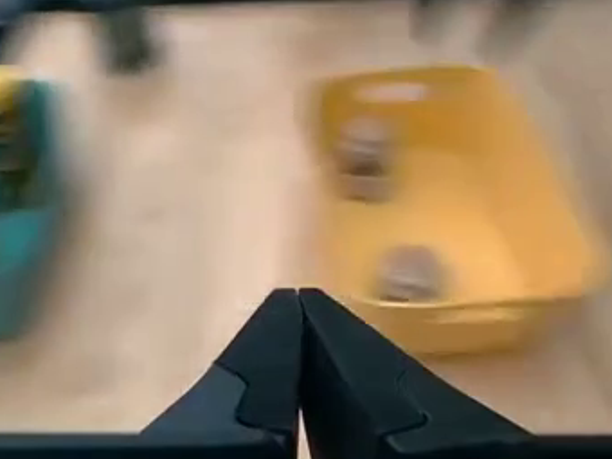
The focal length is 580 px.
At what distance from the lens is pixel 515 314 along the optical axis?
12.68 inches

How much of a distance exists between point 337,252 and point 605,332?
175 millimetres

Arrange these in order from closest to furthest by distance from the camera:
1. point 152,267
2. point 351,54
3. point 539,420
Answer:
point 539,420 < point 152,267 < point 351,54

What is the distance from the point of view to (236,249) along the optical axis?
0.43 metres

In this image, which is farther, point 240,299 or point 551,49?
point 551,49

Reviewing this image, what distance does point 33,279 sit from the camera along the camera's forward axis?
374 millimetres

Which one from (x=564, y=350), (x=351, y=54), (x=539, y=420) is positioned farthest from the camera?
(x=351, y=54)

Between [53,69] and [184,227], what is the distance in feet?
0.90

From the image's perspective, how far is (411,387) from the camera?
7.0 centimetres

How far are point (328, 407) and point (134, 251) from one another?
36.6 cm

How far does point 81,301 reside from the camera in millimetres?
394

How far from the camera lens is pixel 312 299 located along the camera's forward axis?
3.97 inches

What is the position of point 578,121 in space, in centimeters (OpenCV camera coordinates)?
(22.9, -9.2, 52.0)

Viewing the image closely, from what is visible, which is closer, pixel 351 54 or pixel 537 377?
pixel 537 377

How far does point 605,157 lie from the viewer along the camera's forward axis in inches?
19.29

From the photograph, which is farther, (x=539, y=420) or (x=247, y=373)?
(x=539, y=420)

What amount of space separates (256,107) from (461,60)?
0.21 meters

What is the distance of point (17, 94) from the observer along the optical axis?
15.20 inches

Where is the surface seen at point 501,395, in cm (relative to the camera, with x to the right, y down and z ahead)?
(11.3, 9.7, 35.7)

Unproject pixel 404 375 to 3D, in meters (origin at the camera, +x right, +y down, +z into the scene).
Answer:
(0.012, 0.018, 0.073)

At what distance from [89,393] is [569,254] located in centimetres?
29.9

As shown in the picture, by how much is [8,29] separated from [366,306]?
512mm

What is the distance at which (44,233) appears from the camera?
39.1cm
